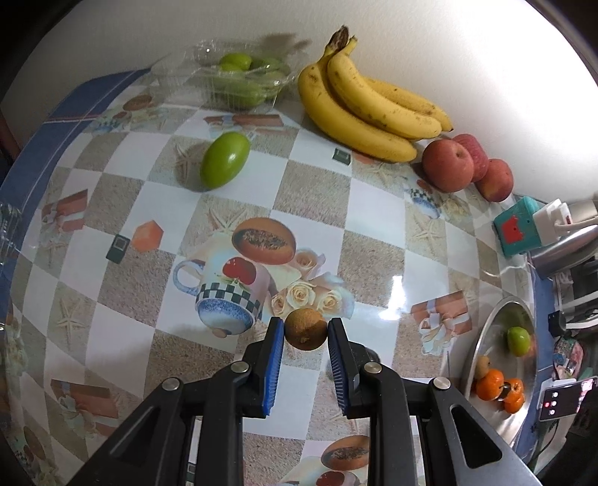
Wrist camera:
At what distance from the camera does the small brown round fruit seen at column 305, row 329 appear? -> 4.8 inches
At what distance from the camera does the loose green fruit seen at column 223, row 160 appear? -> 6.6 inches
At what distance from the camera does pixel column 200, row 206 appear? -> 7.2 inches
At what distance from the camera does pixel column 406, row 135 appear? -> 8.7 inches
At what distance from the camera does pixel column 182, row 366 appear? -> 5.6 inches
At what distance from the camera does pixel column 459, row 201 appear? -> 10.6 inches
